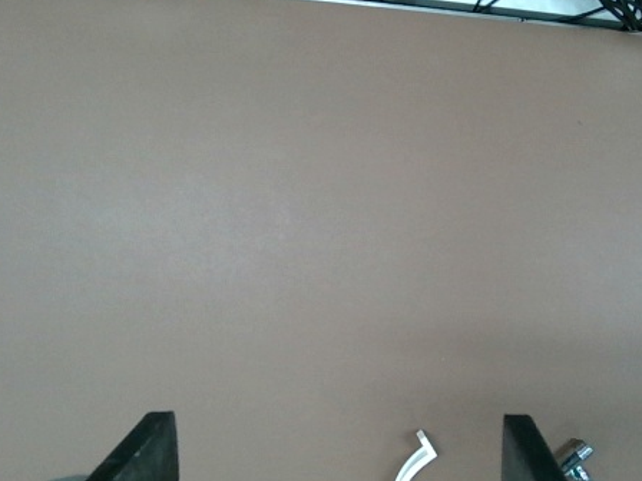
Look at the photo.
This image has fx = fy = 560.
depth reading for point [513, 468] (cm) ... 13.3
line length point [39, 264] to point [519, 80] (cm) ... 59.5
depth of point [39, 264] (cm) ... 66.2
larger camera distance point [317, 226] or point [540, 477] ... point [317, 226]
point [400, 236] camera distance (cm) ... 63.4
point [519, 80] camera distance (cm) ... 63.7
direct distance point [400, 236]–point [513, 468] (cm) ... 50.6
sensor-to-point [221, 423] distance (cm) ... 63.4
